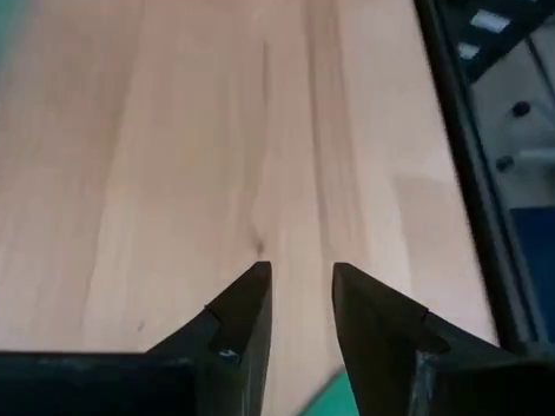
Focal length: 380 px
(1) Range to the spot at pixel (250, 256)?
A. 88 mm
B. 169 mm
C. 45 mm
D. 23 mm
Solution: B. 169 mm
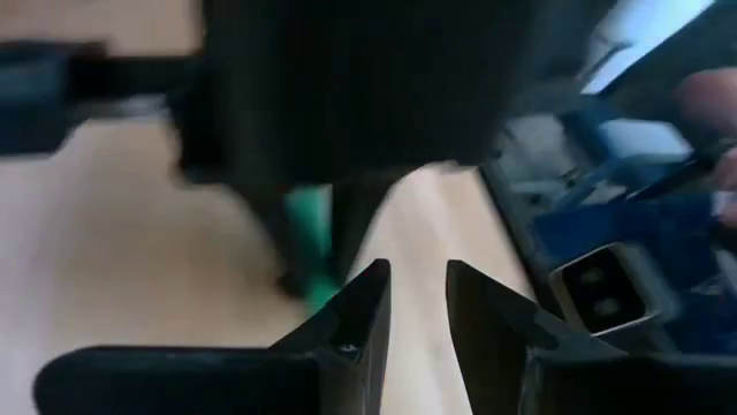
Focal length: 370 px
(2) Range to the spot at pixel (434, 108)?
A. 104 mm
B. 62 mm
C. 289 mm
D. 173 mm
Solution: B. 62 mm
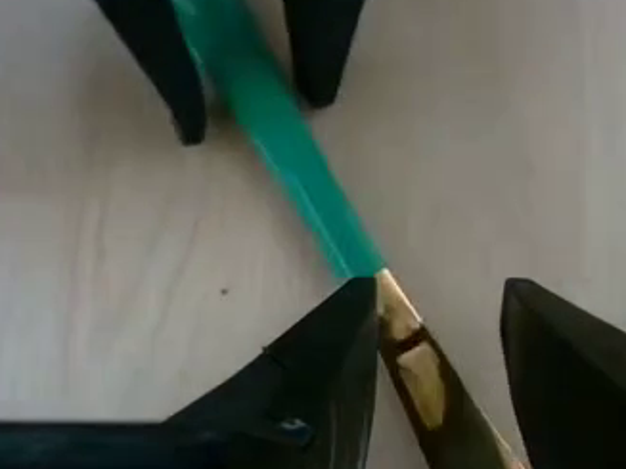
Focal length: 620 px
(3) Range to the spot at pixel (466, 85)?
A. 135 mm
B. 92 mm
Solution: A. 135 mm
